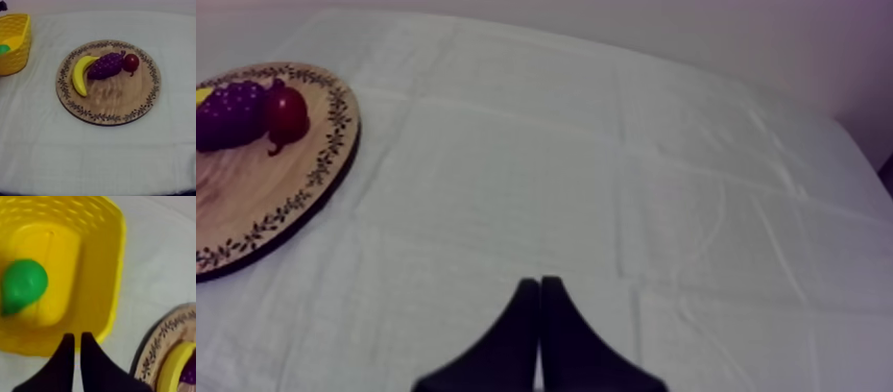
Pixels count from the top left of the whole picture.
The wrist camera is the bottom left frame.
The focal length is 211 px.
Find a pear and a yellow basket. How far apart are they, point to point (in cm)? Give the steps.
Pear: pixel (22, 284), depth: about 28.1 cm
Yellow basket: pixel (114, 267), depth: about 26.4 cm
Offset in the image plane: about 12.4 cm
Depth offset = 28.1 - 26.4 = 1.7 cm
Total distance = sqrt(offset in the image plane^2 + depth offset^2) = sqrt(12.4^2 + 1.7^2) = 12.5 cm
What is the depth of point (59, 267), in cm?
35.9
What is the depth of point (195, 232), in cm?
43.8
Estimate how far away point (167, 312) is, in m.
0.388
